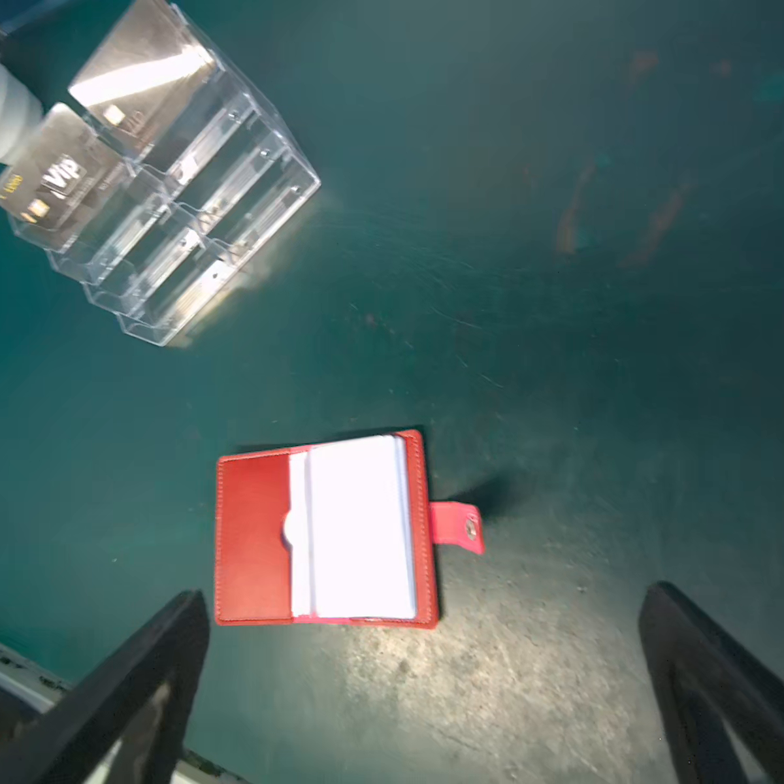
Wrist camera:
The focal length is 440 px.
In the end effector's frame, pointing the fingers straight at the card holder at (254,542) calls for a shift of 4.2 in left and 5.7 in down.
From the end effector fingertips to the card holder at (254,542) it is 9.5 in.
